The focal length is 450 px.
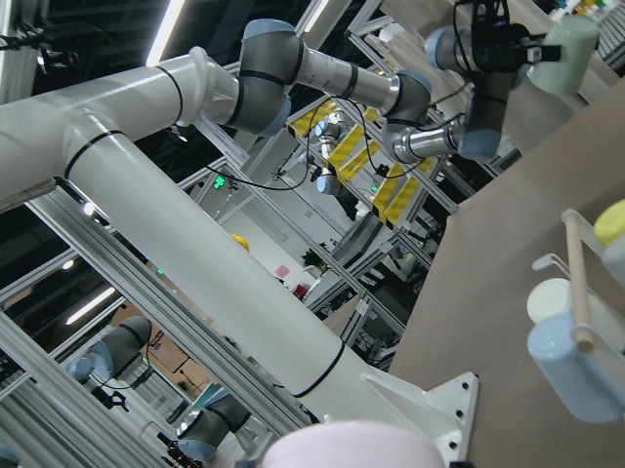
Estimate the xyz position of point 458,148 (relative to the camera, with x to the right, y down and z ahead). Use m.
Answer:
(0.328, -0.190, 1.024)

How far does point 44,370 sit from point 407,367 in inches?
38.18

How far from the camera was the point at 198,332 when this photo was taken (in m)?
0.856

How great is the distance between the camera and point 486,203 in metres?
1.536

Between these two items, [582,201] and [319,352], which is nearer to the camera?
[319,352]

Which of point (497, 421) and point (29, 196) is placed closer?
point (497, 421)

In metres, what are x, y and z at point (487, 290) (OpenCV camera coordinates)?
(0.390, 0.129, 1.012)

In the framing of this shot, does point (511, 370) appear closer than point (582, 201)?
Yes

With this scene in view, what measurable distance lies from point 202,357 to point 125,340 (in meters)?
0.801

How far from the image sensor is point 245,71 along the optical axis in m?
1.023

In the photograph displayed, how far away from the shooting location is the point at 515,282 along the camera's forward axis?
3.079ft

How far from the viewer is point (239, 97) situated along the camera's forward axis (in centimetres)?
100.2

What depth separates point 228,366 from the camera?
2.800 feet

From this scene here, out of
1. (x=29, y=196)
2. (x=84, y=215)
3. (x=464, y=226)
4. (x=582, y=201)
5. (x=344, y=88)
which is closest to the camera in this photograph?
(x=29, y=196)

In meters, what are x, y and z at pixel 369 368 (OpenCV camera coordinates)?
(0.093, 0.227, 0.754)

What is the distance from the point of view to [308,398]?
709mm

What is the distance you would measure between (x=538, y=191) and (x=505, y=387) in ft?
2.314

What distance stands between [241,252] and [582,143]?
1021mm

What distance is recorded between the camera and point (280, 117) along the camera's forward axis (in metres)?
1.072

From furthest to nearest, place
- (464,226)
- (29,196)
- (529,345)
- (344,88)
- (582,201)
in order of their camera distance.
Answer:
1. (464,226)
2. (344,88)
3. (582,201)
4. (29,196)
5. (529,345)

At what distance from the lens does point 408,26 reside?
2092mm

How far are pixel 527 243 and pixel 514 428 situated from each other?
530 millimetres

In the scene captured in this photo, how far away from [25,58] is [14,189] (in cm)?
21.9
